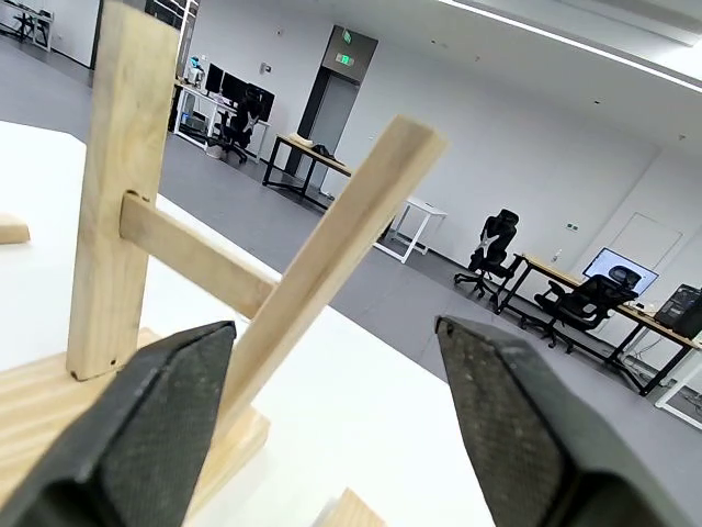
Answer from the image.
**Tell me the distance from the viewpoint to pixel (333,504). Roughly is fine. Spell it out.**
Twenty-five centimetres

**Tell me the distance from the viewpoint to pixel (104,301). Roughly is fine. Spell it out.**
Twenty centimetres

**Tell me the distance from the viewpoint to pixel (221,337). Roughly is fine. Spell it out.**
Nine centimetres

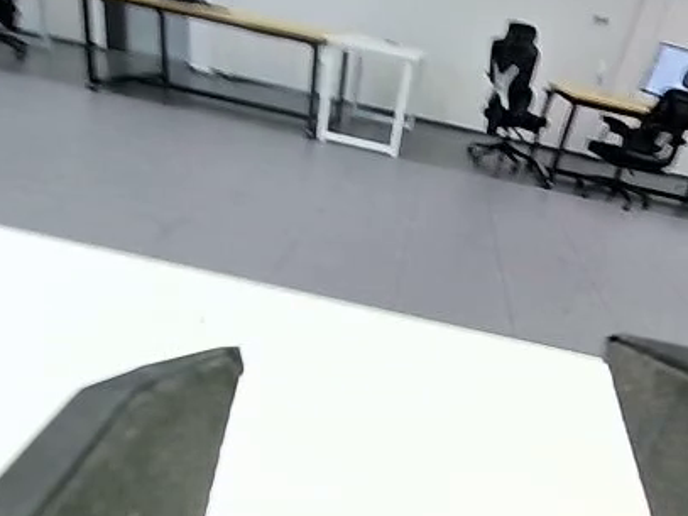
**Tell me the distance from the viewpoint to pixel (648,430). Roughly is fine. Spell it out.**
Eight centimetres

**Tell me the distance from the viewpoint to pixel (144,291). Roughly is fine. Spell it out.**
Forty-nine centimetres

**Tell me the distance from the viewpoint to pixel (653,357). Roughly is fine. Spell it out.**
Eight centimetres

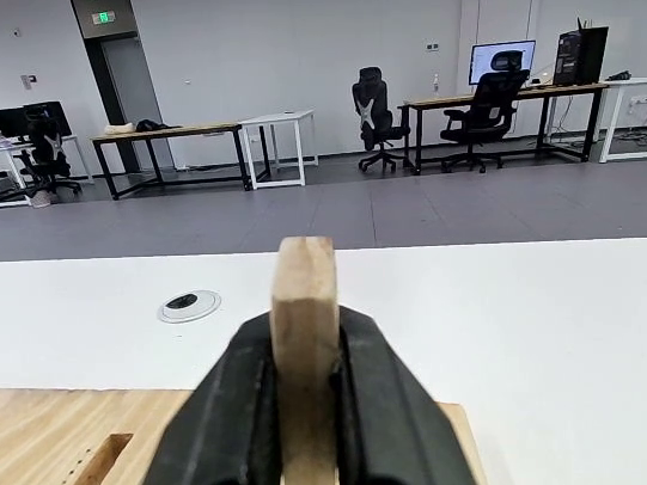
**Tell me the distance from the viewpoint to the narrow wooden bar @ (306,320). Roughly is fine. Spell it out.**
Seven centimetres

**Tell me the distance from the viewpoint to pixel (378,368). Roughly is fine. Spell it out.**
Six centimetres

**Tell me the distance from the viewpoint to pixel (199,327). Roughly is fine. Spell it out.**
Thirty-one centimetres

